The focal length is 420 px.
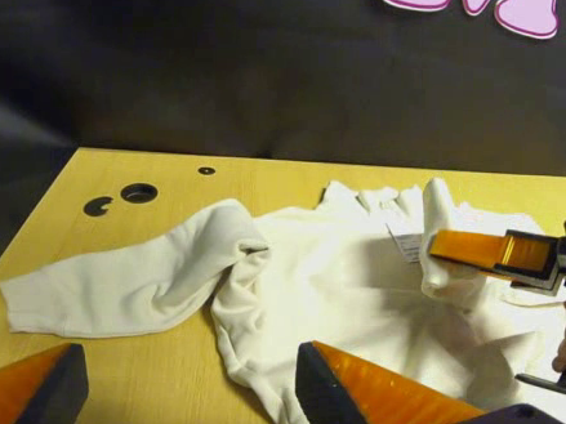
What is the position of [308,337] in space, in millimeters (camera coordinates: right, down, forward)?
(30, 142, 399)

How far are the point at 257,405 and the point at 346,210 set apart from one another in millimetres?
353

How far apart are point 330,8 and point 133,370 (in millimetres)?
529

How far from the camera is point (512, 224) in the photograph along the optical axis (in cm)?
61.9

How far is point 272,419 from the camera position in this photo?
12.26 inches

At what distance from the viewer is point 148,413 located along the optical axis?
0.984 feet

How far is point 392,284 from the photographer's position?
486 millimetres

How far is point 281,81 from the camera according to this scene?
0.578 m

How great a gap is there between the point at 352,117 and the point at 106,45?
397 millimetres

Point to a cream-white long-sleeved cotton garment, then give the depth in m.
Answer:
(351, 291), 0.468 m

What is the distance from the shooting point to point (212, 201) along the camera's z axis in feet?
1.969

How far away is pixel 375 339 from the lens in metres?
0.395

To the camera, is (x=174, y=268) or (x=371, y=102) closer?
(x=174, y=268)

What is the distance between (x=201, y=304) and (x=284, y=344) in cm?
9.9

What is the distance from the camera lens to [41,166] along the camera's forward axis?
655 millimetres

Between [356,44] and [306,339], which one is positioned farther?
[356,44]

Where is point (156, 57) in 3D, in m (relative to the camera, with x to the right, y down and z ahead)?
(-0.172, -0.248, 0.523)
